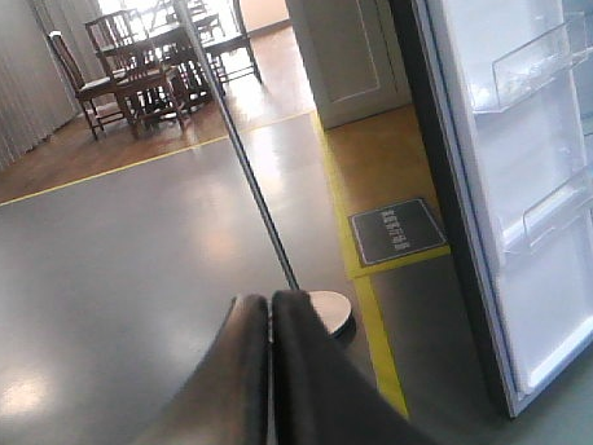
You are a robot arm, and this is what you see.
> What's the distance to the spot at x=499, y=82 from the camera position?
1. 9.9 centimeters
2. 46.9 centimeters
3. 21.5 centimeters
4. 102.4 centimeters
4
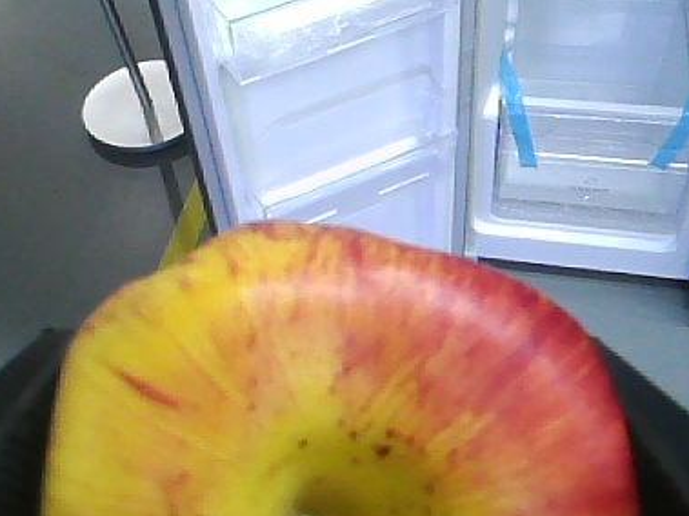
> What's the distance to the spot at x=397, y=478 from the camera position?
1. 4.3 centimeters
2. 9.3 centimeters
2
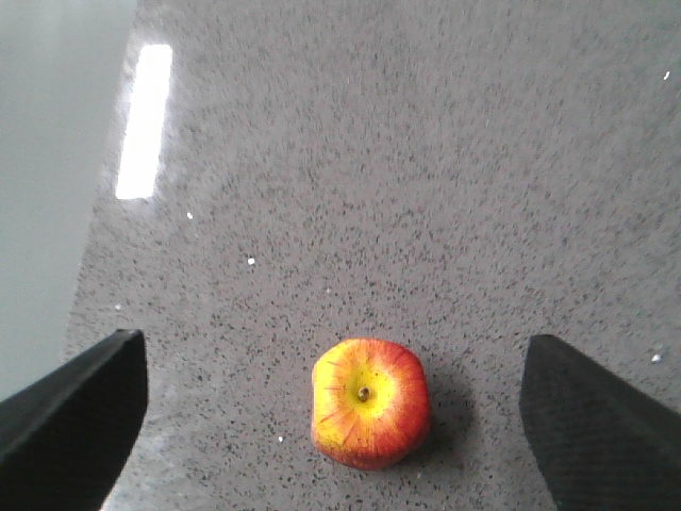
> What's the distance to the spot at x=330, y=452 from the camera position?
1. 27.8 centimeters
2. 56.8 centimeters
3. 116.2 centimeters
1
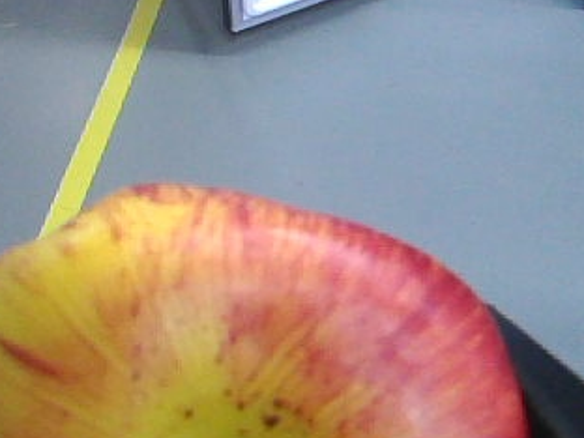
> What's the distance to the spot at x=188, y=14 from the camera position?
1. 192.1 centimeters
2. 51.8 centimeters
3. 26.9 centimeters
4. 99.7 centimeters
1
